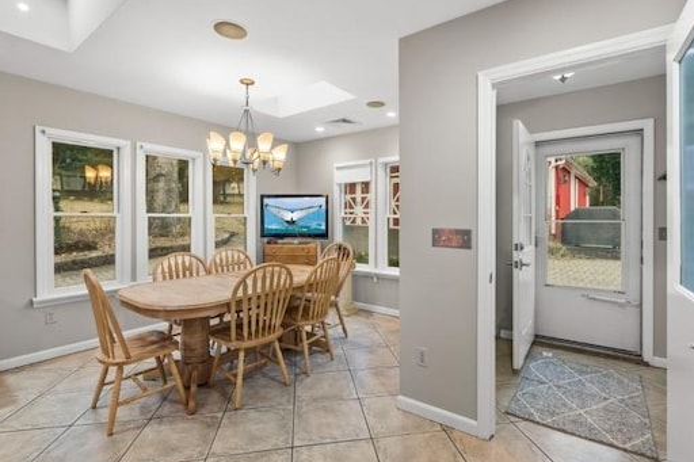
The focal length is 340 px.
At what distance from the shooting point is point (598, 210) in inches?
125

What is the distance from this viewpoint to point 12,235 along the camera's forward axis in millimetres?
3010

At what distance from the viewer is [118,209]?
3686 mm

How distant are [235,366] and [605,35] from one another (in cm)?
338

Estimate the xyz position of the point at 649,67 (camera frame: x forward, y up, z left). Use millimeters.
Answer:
(2576, 1320, -2436)

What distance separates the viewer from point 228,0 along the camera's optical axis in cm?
188

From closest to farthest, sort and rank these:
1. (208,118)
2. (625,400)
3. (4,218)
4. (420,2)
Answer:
(420,2) → (625,400) → (4,218) → (208,118)

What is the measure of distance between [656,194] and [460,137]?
215 cm

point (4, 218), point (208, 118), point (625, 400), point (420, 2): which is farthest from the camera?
point (208, 118)

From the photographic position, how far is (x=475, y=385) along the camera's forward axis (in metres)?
1.98

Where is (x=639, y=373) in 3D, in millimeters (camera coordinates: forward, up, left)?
(2694, -1154, -2386)

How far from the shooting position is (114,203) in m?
3.68

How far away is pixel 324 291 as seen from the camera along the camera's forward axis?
2.99 metres

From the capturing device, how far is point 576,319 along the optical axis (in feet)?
10.8

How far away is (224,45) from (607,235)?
12.2 ft

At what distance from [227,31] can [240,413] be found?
2.51 meters

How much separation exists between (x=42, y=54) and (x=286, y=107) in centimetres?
212

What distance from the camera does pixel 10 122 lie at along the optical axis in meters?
2.96

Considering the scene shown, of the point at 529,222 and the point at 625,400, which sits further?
the point at 529,222

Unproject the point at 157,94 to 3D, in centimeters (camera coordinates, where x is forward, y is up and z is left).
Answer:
(338, 137, 187)

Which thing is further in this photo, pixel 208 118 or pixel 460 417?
pixel 208 118

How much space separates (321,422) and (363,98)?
2832mm

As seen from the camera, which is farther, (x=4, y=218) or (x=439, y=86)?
(x=4, y=218)
